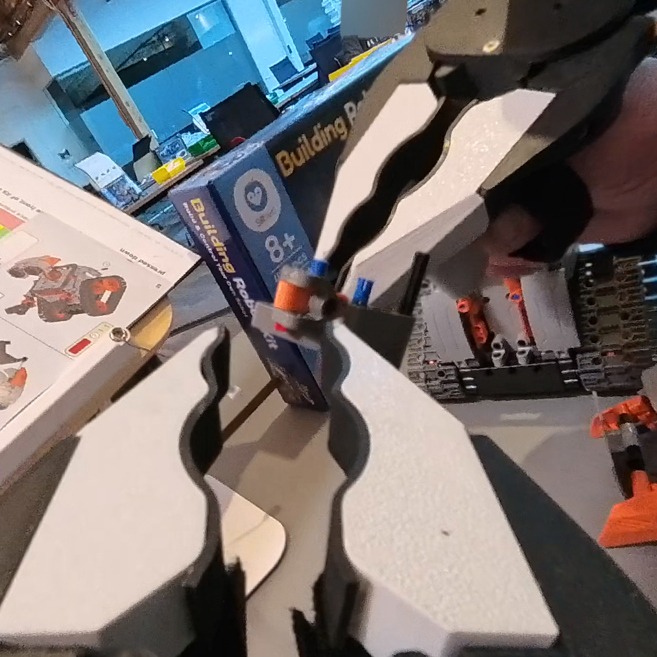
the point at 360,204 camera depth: 19.4 cm
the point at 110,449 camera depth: 8.5 cm
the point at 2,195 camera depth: 40.8 cm
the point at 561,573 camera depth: 7.0 cm
